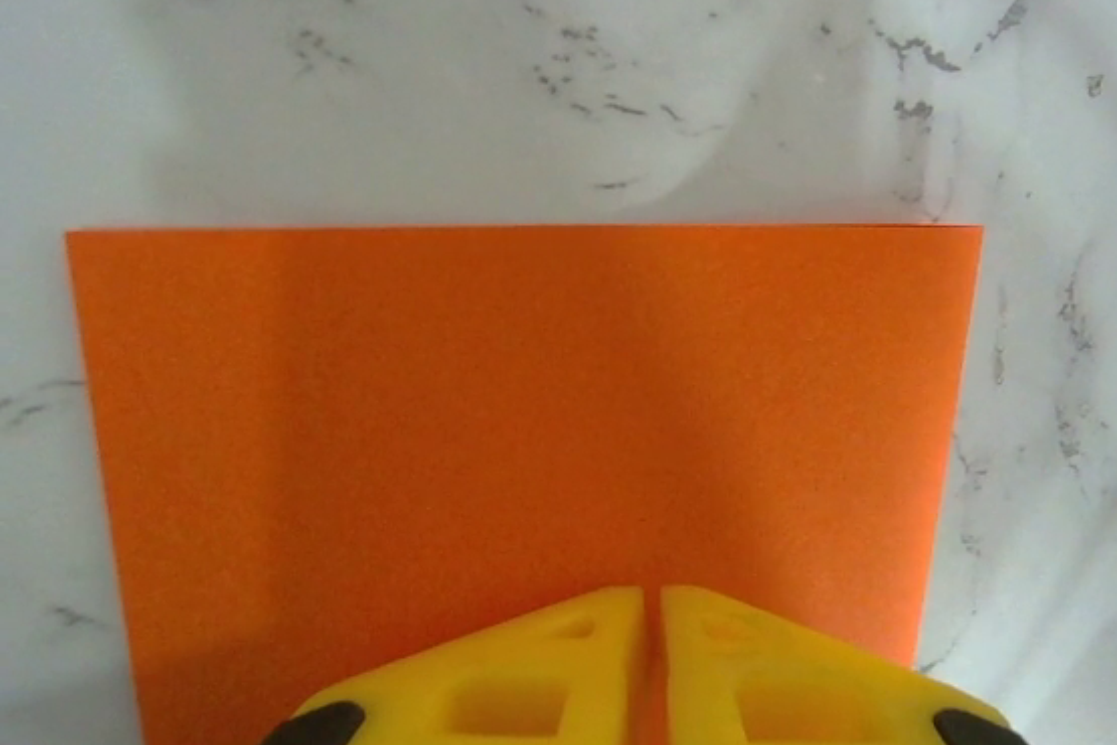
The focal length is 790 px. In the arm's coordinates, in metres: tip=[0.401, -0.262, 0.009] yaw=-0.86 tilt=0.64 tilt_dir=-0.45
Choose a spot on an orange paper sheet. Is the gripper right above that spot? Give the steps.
Orange paper sheet: pixel (383, 443)
Spot straight below the gripper: (649, 626)
Error right in the image ~ -0.029 m
Error up in the image ~ 0.030 m
Image right, in the arm's axes = (cos(yaw), sin(yaw)) = (cos(-0.86), sin(-0.86)) = (0.652, -0.758)
Image up, in the arm's axes = (-sin(yaw), cos(yaw)) = (0.758, 0.652)
Move = error right * image right + error up * image up = -0.029 * (0.652, -0.758) + 0.030 * (0.758, 0.652) = (0.004, 0.042) m
New position = tip + move = (0.401, -0.262) + (0.004, 0.042) = (0.405, -0.220) m
Distance to move = sqrt(0.004**2 + 0.042**2) = 0.042 m
Lined up (within 0.02 m)? 0.042 >= 0.02, so no
